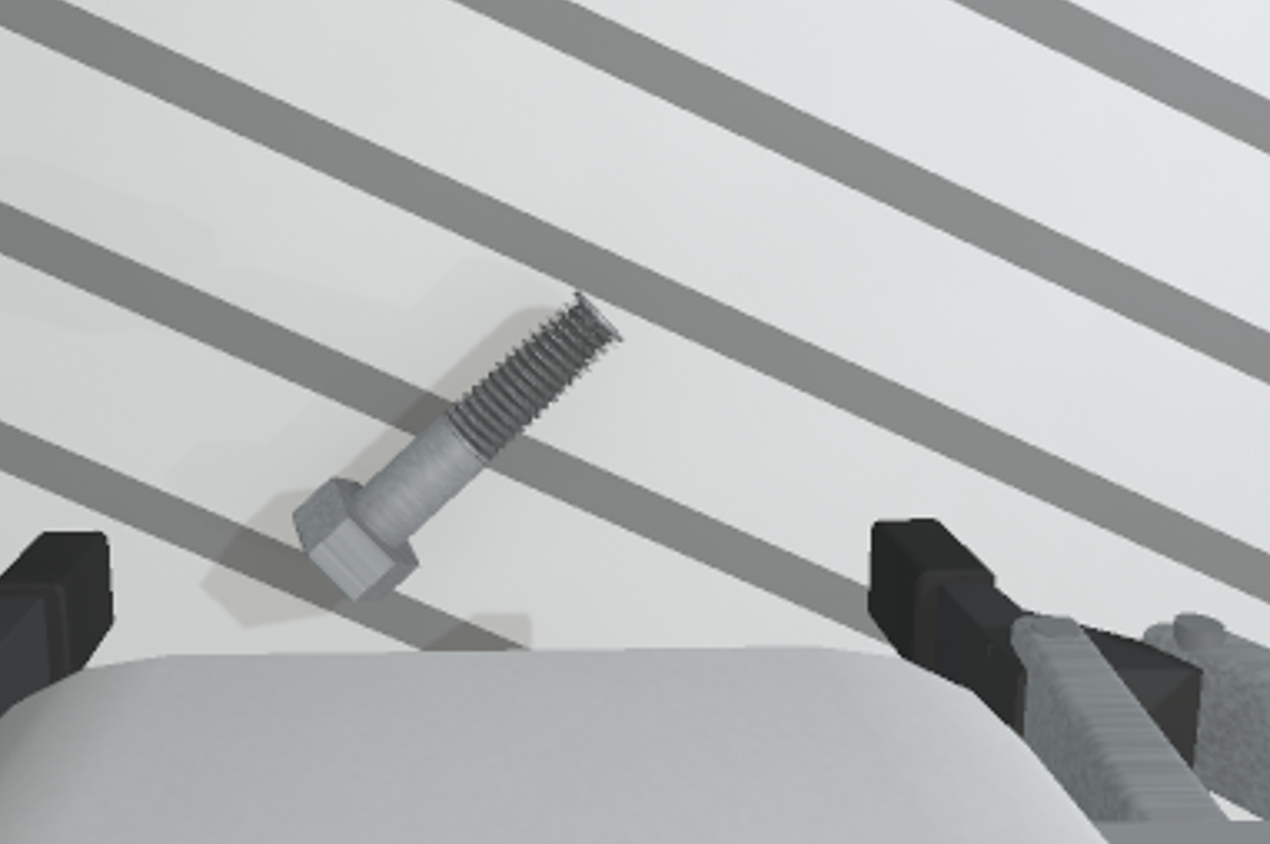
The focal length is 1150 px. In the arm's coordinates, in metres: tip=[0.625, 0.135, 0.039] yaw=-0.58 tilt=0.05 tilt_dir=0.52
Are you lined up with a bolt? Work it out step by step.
Bolt: at (440, 460)
Going straight down, the gripper lands at: (482, 469)
Gap right in the image ≈ -0.007 m
Gap up in the image ≈ 0.007 m
Image right, in the arm's axes = (cos(yaw), sin(yaw)) = (cos(-0.58), sin(-0.58)) = (0.836, -0.548)
Image up, in the arm's axes = (-sin(yaw), cos(yaw)) = (0.548, 0.836)
Move = gap right × image right + gap up × image up = -0.007 × (0.836, -0.548) + 0.007 × (0.548, 0.836) = (-0.002, 0.010) m
Goal = tip + move = (0.625, 0.135) + (-0.002, 0.010) = (0.623, 0.145) m
Length of the move = √((-0.002)² + 0.010²) = 0.010 m
Lined up (within 0.02 m)? 0.010 < 0.02, so yes
